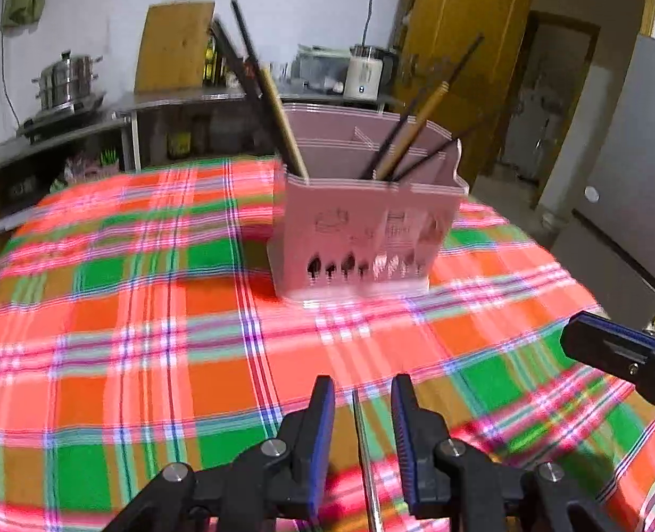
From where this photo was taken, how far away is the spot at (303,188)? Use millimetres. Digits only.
207
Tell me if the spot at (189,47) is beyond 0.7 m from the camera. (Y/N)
Y
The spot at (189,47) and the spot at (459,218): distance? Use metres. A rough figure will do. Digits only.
1.41
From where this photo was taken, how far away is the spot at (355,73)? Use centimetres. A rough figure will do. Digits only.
119
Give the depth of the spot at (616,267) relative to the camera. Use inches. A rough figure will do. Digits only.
30
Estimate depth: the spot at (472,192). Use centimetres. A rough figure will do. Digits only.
260
